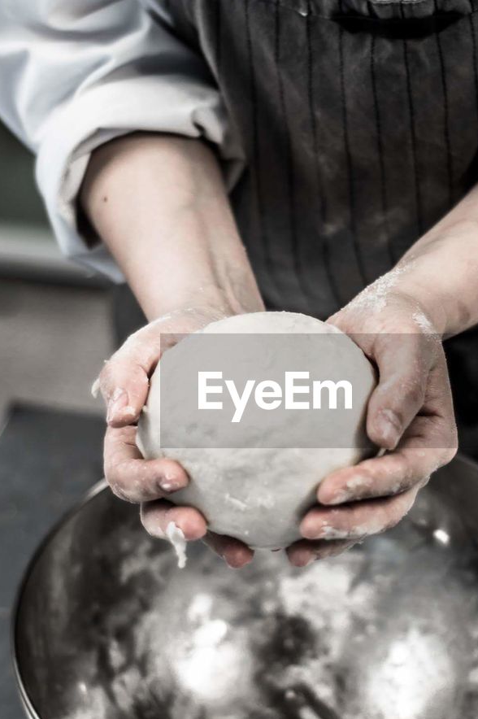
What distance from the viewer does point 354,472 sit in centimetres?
65

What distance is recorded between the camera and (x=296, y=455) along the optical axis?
0.70 meters

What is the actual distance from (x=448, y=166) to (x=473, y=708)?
19.8 inches

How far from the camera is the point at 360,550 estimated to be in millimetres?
928

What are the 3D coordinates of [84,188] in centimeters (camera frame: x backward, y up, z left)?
(-101, 17, 15)

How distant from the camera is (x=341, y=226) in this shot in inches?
40.9

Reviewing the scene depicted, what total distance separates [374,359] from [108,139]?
39 cm

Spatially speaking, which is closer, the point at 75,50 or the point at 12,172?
the point at 75,50

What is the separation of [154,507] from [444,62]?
1.59 ft

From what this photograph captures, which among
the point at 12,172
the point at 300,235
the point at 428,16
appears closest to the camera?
the point at 428,16

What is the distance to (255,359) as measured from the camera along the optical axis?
715mm

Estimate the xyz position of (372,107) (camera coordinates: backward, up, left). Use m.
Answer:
(-0.94, 0.23, -0.12)

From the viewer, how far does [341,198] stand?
1.01 m

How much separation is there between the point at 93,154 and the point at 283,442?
44cm

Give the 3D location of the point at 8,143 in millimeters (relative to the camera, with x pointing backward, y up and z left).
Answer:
(-2458, 521, 557)

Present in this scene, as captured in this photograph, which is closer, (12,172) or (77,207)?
(77,207)

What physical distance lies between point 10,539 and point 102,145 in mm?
405

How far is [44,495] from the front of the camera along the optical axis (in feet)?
3.48

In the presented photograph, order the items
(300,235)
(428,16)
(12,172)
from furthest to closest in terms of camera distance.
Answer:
1. (12,172)
2. (300,235)
3. (428,16)

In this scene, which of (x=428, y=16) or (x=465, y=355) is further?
(x=465, y=355)

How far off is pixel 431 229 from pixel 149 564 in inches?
15.5

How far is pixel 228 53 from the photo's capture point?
3.14ft

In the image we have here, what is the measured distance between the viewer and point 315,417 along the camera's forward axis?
700 mm
